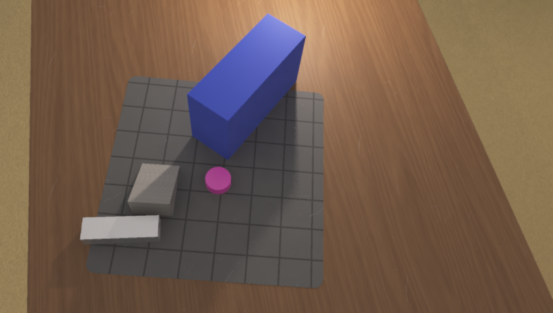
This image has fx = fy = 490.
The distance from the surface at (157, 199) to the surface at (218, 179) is 4.7 inches.
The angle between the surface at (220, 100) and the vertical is 90°.
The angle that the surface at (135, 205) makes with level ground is 90°.
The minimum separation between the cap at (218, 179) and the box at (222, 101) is 1.0 inches.
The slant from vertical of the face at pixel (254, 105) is 0°.
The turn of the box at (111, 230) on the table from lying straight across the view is 4°.
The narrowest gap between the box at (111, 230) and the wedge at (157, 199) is 0.4 inches.
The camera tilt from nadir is 28°.
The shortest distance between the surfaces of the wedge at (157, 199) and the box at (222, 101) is 2.5 inches.
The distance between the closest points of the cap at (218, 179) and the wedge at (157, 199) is 2.0 inches.
